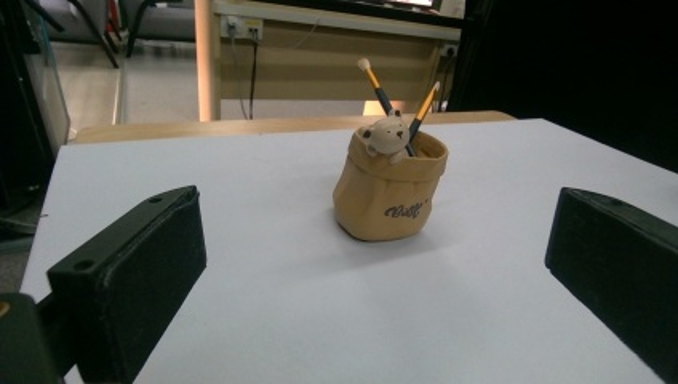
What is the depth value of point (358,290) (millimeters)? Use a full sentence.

From where the picture was taken, point (358,290) is about 235 millimeters away.

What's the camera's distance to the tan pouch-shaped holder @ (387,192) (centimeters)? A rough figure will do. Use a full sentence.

Seen from the camera, the tan pouch-shaped holder @ (387,192) lies at a depth of 26 centimeters.

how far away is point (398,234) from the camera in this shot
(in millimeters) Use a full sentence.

Measured from the camera, point (398,234) is 279 millimeters away.

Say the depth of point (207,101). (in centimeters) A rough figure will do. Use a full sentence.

Along the camera's viewing axis, point (207,101) is 175 centimeters out.

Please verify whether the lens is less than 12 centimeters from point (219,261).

no

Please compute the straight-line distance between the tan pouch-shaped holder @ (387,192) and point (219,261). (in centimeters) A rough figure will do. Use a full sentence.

The straight-line distance between the tan pouch-shaped holder @ (387,192) and point (219,261) is 13 centimeters.

